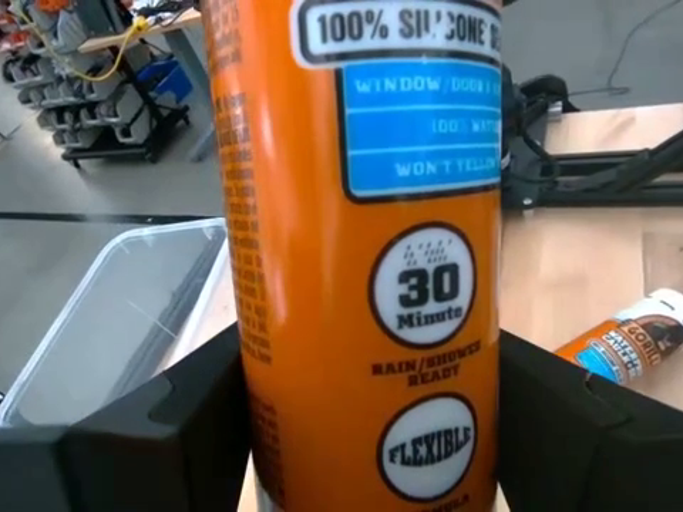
depth from camera for the point at <211, 202>
Answer in cm. Format: JSON
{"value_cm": 247.4}

State how much farther from the camera the point at <117, 212> is than the point at <589, 471>. Answer in cm. Format: JSON
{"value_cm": 267.5}

How far is the point at <538, 54> from where the picture was taken? Answer in cm. Format: JSON
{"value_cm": 244.0}

How distant is the point at <423, 214> from the point at <589, 471>? Answer in cm. Format: JSON
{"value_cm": 4.2}

The point at <423, 214> — depth? Answer in cm. Format: JSON
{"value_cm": 6.7}

For this image, determine the depth of the point at <318, 315>. Answer in cm. Format: JSON
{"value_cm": 6.7}

Please report the distance between the lens and the point at <621, 407>. Answer in cm. Format: JSON
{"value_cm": 6.5}

